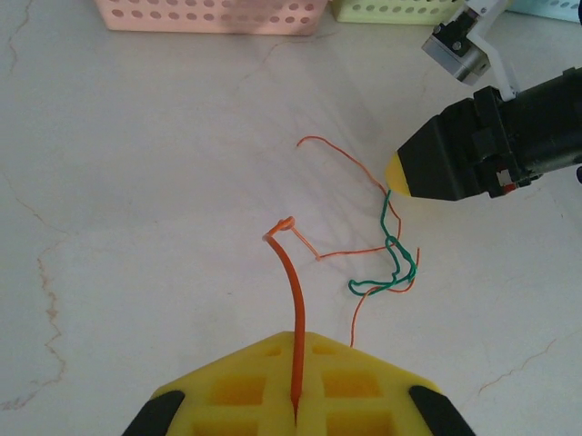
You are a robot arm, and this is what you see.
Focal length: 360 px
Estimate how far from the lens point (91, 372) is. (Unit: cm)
24.1 cm or so.
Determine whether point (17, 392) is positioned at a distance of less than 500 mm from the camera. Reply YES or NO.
YES.
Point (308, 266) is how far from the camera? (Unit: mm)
About 292 mm.
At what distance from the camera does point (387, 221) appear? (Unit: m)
Roughly 0.317 m.
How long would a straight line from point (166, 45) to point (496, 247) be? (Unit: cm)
35.6 cm
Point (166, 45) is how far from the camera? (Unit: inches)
Point (166, 45) sits about 12.6 in away.
